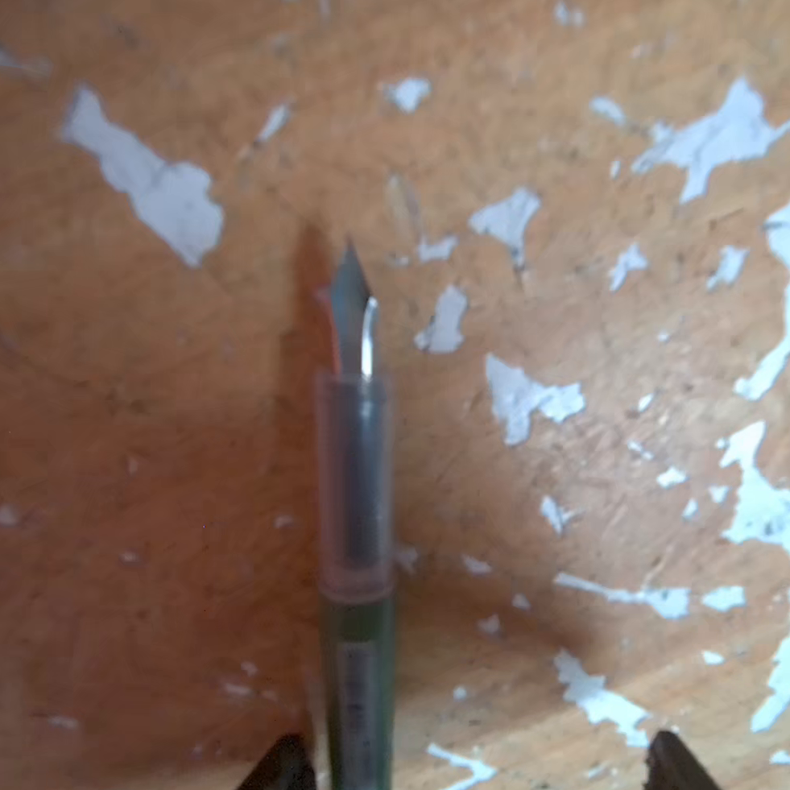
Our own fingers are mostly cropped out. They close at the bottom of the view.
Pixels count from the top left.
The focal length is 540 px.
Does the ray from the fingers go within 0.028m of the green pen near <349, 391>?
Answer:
Nope.
